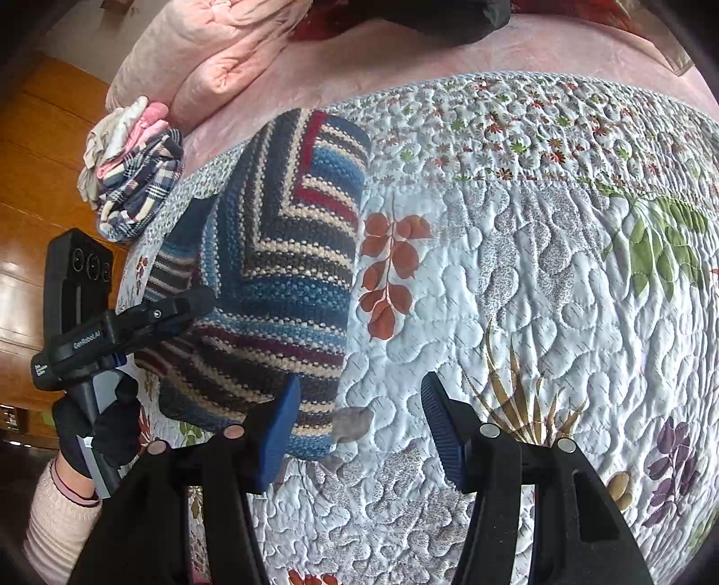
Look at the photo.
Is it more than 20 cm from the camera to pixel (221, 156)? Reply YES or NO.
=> YES
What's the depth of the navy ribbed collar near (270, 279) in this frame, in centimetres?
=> 16.4
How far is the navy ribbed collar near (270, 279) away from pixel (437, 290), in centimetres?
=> 10.7
